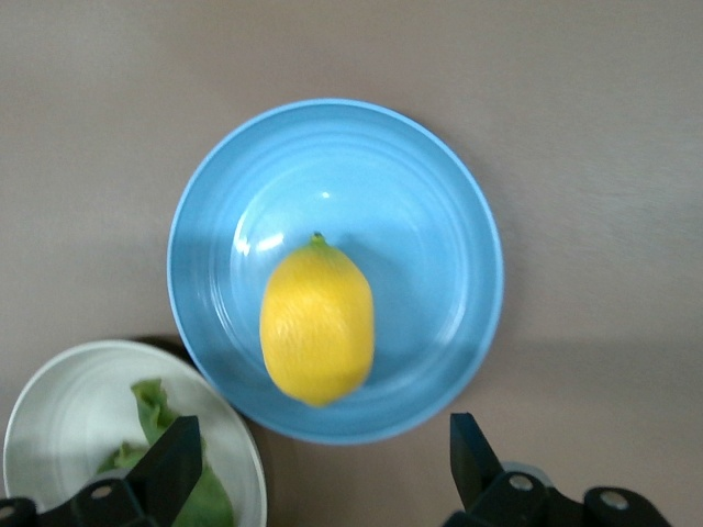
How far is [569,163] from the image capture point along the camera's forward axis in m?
0.24

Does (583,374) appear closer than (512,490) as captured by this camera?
No

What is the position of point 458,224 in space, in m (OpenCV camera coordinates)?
(0.059, -0.023, 0.242)

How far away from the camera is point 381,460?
272mm

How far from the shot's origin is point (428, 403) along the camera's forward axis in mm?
242

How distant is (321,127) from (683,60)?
19.5 centimetres

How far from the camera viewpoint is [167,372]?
0.29 m

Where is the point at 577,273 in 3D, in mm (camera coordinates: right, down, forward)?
(127, 5, 240)

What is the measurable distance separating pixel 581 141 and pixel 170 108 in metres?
0.26

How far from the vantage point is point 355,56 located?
0.25m

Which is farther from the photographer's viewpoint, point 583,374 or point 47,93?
point 47,93

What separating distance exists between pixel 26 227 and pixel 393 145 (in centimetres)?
27.9

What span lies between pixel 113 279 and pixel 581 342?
310 mm

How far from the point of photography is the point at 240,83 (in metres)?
0.27

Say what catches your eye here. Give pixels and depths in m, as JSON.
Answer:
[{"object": "lemon", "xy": [317, 323], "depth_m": 0.204}]

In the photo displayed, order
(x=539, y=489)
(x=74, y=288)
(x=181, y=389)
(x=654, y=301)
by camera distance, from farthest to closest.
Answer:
(x=74, y=288), (x=181, y=389), (x=654, y=301), (x=539, y=489)

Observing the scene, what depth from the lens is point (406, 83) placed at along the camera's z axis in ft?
0.82

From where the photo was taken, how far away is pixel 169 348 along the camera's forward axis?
0.30 meters
